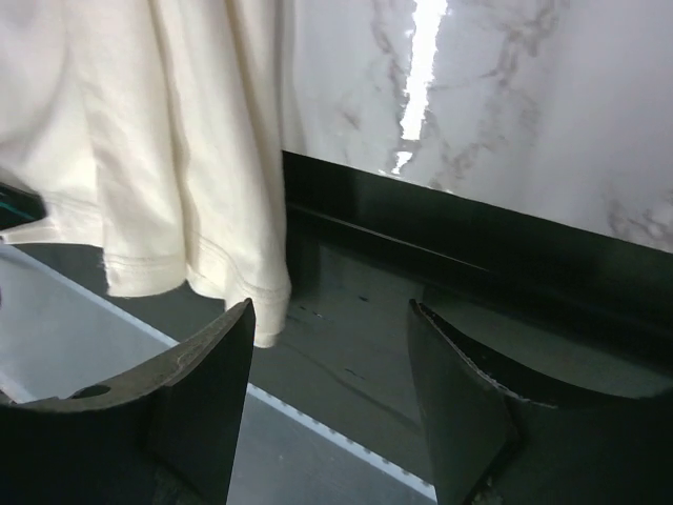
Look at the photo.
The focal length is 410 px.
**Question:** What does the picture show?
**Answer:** A cream cloth hangs beside a glossy white marble-patterned surface with a dark edge, above two dark gripper fingers.

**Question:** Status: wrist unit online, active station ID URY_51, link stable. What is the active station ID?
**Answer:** The active station ID is URY_51.

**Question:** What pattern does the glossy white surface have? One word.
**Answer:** Marble

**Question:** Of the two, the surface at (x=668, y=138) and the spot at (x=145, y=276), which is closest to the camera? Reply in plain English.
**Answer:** Between the surface at (x=668, y=138) and the spot at (x=145, y=276), the one closer to the camera is the surface at (x=668, y=138).

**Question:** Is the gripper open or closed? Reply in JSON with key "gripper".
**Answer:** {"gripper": "open"}

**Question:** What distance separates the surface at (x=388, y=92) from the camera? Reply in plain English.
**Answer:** Seen from the camera, the surface at (x=388, y=92) lies at a depth of 12.3 centimeters.

